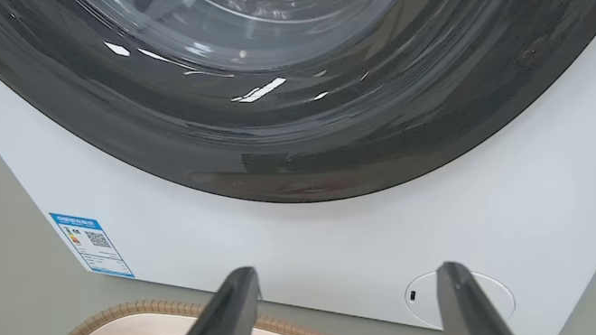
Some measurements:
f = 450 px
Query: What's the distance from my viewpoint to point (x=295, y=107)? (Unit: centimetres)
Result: The depth is 35.8 cm.
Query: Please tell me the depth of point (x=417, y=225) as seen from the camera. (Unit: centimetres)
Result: Somewhere near 42.2 cm.
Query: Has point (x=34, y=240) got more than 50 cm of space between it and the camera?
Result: yes
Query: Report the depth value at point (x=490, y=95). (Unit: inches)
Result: About 11.9 in.
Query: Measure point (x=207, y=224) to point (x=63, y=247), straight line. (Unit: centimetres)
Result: Somewhere around 38.9 cm.
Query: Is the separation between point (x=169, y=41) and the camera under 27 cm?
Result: no
